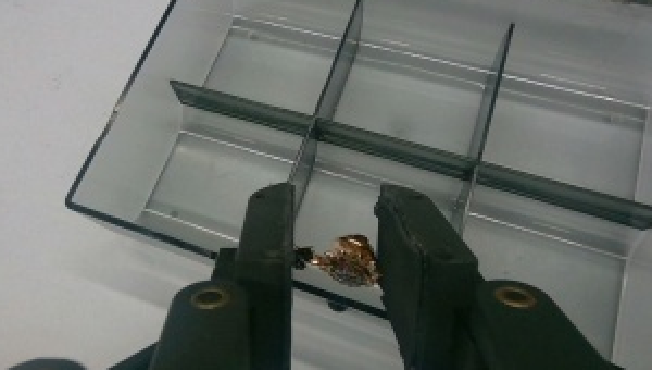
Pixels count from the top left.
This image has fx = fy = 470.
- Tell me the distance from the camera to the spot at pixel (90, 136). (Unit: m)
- It's roughly 0.203 m from the lens.
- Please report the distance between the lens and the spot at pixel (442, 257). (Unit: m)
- 0.077 m or so.
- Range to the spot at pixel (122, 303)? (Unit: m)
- I'd estimate 0.175 m.
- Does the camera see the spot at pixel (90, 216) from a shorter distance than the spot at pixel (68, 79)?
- Yes.
